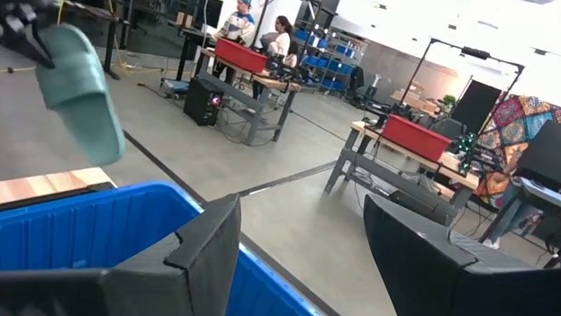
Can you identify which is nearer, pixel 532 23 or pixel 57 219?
pixel 57 219

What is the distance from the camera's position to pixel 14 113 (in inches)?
102.54

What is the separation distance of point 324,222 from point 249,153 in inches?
51.79

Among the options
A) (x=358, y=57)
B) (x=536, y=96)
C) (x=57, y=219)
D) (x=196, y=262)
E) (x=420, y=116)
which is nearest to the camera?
(x=196, y=262)

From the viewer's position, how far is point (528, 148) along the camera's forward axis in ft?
8.366

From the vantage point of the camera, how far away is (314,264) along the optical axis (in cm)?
221.1

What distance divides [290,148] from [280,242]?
200.4 cm

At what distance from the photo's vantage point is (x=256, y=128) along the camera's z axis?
3692 mm

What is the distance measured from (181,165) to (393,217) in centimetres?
289.4

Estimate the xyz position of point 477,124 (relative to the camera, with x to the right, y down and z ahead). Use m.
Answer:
(3.081, -0.521, 4.522)

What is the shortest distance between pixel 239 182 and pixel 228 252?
9.343 ft

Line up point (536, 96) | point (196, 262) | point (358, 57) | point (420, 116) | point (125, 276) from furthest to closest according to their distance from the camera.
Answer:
1. point (358, 57)
2. point (536, 96)
3. point (420, 116)
4. point (196, 262)
5. point (125, 276)

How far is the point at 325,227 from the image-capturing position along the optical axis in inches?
106.15

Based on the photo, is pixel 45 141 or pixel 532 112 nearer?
pixel 45 141

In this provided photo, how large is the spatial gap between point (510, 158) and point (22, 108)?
610.4cm

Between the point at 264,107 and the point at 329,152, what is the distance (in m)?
1.455

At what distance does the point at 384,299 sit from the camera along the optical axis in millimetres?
2115

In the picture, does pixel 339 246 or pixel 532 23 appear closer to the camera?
pixel 339 246

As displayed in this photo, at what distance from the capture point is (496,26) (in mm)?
4386

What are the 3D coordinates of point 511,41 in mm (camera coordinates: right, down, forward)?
(3452, -1732, 4293)

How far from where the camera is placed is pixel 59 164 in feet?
7.270

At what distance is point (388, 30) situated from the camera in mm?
5269

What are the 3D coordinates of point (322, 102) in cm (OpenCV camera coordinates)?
(86.0, -113.6, 595.5)
